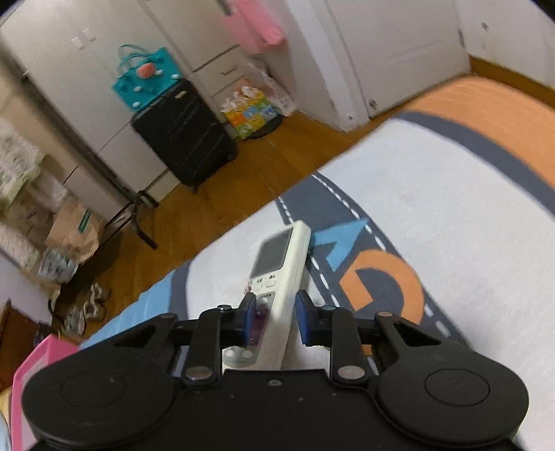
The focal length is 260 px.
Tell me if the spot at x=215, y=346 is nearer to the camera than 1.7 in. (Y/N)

N

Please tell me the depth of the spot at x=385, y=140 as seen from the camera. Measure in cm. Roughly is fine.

23 cm

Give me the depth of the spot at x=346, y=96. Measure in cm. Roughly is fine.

97 cm

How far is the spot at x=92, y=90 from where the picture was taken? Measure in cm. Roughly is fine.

94 cm

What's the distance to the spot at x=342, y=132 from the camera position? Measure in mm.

1083 mm

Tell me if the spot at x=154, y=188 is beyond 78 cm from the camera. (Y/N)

Y

